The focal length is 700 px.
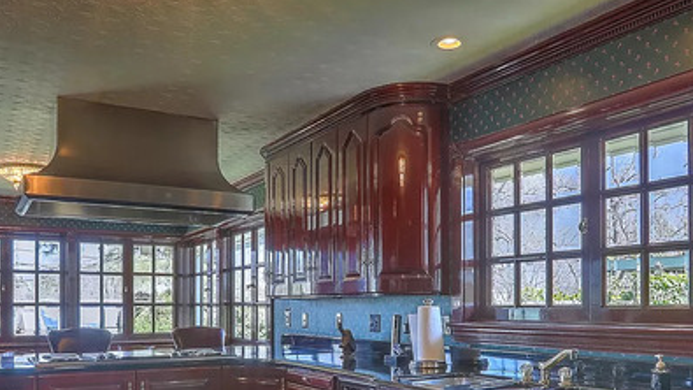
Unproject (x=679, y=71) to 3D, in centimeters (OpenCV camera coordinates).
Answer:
(121, -44, 258)

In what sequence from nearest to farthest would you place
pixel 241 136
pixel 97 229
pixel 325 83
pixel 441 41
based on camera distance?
pixel 441 41, pixel 325 83, pixel 241 136, pixel 97 229

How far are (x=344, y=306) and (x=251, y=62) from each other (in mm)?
1925

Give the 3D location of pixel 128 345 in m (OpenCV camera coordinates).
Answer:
(-2.39, 1.66, 7.59)

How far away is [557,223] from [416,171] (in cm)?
80

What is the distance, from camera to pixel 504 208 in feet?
11.3

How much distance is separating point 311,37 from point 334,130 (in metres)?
1.11

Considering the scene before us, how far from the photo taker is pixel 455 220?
11.9ft

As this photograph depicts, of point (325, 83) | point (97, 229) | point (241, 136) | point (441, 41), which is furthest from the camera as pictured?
point (97, 229)

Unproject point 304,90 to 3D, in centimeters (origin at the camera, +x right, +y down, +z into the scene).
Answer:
(-22, -55, 383)

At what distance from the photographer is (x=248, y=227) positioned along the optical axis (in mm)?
6303

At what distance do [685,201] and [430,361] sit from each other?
4.27ft

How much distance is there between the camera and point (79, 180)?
3.68 metres

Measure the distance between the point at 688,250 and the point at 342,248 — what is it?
1920 mm

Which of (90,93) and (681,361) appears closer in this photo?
(681,361)

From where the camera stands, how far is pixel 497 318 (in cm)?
339

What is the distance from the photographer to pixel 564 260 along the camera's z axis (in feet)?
10.2

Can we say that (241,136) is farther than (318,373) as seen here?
Yes

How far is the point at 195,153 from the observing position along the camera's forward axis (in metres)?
4.28

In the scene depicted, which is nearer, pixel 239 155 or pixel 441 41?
pixel 441 41

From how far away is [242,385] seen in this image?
13.1 feet

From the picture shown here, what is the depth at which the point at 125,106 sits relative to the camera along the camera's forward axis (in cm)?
405

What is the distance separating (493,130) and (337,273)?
4.10ft
